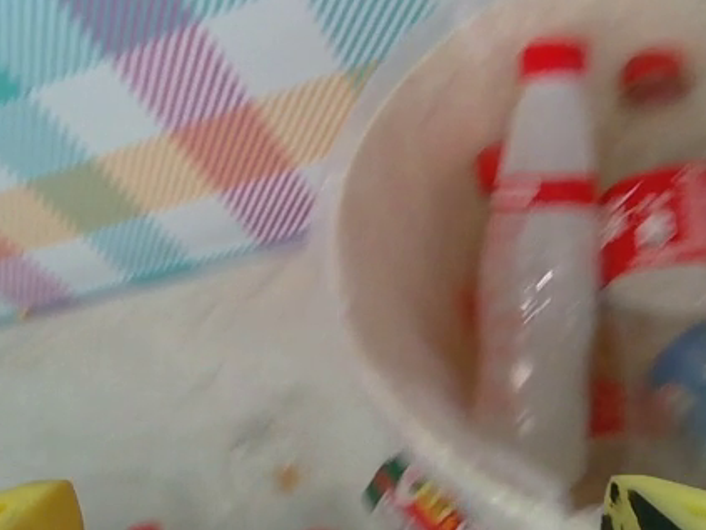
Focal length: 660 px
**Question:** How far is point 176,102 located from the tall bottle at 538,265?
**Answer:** 39.5 cm

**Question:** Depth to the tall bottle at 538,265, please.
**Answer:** 29.1 cm

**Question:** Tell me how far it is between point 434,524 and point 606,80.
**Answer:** 28.6 cm

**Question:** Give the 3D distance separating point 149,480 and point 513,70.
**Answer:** 48.2 cm

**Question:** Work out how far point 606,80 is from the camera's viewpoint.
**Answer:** 34.9 cm

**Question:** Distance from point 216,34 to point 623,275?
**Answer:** 37.4 cm

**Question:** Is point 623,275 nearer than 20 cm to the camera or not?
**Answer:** no

